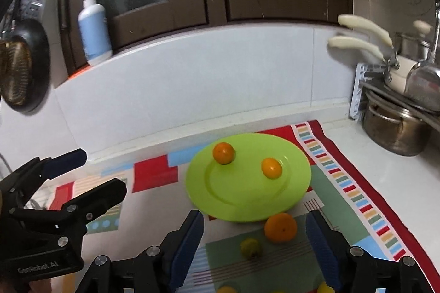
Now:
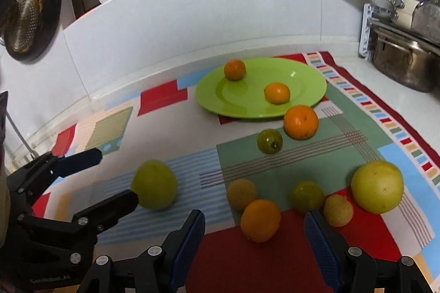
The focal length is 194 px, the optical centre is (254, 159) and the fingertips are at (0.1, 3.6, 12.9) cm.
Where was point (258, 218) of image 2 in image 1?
out of view
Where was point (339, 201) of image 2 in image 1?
out of view
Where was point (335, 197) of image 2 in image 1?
out of view
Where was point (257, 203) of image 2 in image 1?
out of view
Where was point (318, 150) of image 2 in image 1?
[294, 253]
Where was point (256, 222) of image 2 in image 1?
out of view
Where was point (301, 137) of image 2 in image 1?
[279, 243]
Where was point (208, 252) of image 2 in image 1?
out of view
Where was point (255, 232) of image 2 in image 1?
out of view
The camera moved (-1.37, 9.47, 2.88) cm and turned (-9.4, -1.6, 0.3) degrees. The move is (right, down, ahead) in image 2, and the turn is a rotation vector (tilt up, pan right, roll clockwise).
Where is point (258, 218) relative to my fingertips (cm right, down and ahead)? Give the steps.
Same point in image 1: out of view, so can't triangulate
Depth ≈ 14.1 cm
Right of the camera = (x - centre x) × depth / focal length = (258 - 254) × 14.1 / 194 = 0.3 cm
Down from the camera = (y - centre y) × depth / focal length = (218 - 159) × 14.1 / 194 = 4.3 cm
Offset = (right, down, depth) - fingertips = (0.3, 4.3, 14.1) - (0.1, 3.6, 12.9) = (0.2, 0.7, 1.2) cm
Would closing now pinch that exact spot? maybe
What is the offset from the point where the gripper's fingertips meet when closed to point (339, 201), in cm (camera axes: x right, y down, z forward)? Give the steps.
Same point in image 1: out of view, so can't triangulate
Depth ≈ 14.8 cm
Right of the camera ≈ 7.0 cm
Down from the camera ≈ 3.5 cm
Offset = (right, down, depth) - fingertips = (7.0, 3.5, 14.8) - (0.1, 3.6, 12.9) = (6.9, -0.1, 1.9) cm
Would closing now pinch that exact spot? no
